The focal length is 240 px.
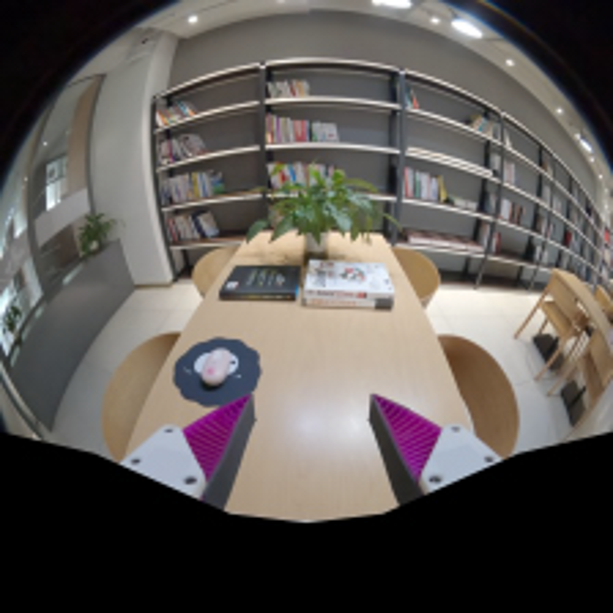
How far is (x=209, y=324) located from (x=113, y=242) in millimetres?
2375

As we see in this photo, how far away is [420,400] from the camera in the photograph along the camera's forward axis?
43.3cm

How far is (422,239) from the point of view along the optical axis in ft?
6.497

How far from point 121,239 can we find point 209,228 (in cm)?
110.9

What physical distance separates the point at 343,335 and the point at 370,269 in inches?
11.40

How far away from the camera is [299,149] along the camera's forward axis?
72.29 inches

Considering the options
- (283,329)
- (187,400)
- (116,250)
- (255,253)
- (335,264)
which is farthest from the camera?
(116,250)

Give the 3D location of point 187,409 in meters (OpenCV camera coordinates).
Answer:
(-0.249, 0.216, 0.421)

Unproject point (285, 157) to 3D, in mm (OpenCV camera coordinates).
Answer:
(-193, -1360, 1889)

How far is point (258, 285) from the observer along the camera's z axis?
74.4 cm

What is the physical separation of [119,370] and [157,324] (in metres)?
1.564

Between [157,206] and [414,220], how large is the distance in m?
2.595

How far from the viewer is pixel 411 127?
155.7 centimetres

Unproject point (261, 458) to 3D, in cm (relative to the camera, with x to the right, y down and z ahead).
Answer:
(-7.9, 26.5, 34.9)

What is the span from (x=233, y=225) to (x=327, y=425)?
7.675 ft

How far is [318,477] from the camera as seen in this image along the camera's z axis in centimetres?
32.1

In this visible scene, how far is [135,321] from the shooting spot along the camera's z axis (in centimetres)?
187.4

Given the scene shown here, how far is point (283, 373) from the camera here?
50.8 centimetres

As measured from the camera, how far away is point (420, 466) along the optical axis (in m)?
0.072

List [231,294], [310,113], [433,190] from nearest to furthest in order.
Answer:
[231,294]
[310,113]
[433,190]

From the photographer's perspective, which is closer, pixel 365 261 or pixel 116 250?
pixel 365 261

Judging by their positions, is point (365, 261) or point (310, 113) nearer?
point (365, 261)

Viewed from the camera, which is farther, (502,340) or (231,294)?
(502,340)
